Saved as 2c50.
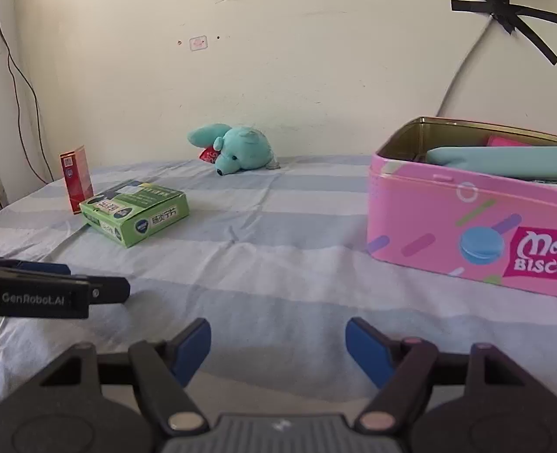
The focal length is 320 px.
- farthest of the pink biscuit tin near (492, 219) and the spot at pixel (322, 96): The spot at pixel (322, 96)
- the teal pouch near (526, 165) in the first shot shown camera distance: 8.5 inches
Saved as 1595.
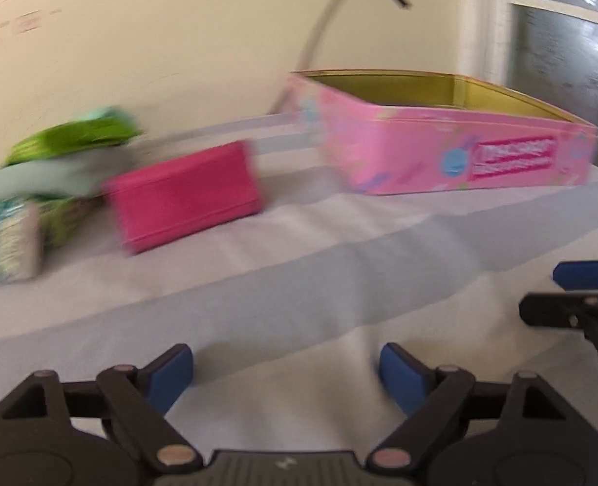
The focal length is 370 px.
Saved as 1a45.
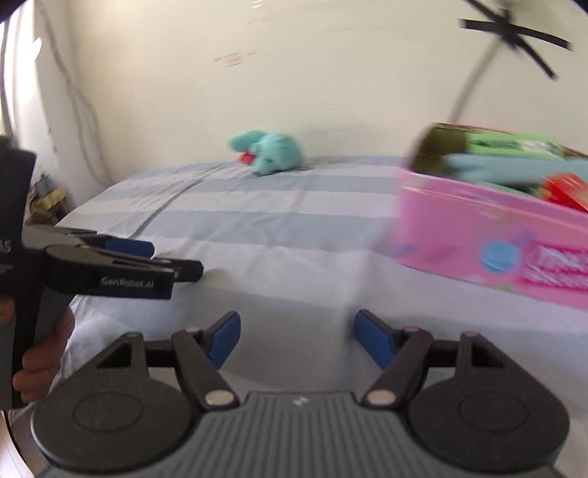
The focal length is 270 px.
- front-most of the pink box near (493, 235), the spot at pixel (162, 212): The pink box near (493, 235)
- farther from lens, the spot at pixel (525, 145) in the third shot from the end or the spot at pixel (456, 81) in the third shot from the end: The spot at pixel (456, 81) in the third shot from the end
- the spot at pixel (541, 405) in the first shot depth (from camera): 1.8 inches
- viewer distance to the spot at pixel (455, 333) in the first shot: 5.8 inches
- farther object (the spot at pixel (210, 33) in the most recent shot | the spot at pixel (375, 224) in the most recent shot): The spot at pixel (210, 33) in the most recent shot
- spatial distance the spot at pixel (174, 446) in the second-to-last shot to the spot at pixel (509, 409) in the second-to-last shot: 3.0 inches
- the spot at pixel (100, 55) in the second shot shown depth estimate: 15.4 inches
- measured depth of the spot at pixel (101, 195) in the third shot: 19.0 inches
